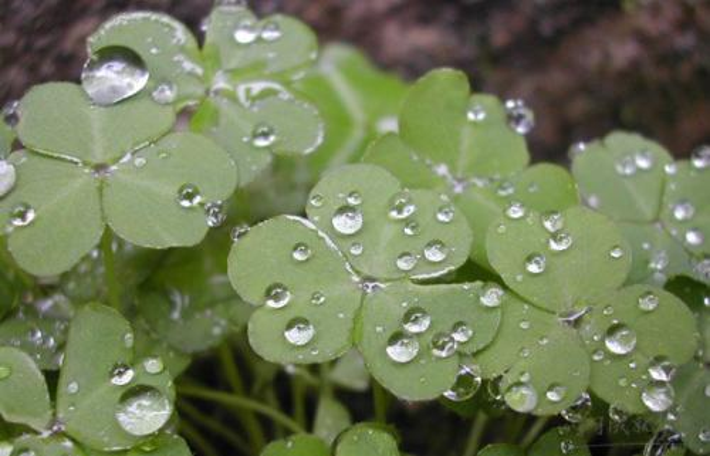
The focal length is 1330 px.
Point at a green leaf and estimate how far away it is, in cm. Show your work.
Pixel: (389, 223)
Edge pixels: (311, 192), (467, 256)
Apparent span = √((467 - 311)² + (256 - 192)²) = 169 px
Real span ≈ 1.1 cm
Distance from the camera = focal length × real span / apparent span = 1330 × 1.1 / 169 = 8.7 cm
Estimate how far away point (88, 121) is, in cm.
8.9
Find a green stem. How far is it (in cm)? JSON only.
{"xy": [242, 405], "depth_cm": 9.8}
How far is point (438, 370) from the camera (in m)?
0.08
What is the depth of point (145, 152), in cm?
8.9
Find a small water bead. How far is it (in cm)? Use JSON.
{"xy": [114, 76], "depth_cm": 9.1}
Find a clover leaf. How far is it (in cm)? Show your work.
Pixel: (580, 318)
Edge pixels: (500, 222), (656, 409)
Apparent span = √((656 - 500)² + (409 - 222)²) = 244 px
Real span ≈ 1.6 cm
Distance from the camera = focal length × real span / apparent span = 1330 × 1.6 / 244 = 8.7 cm
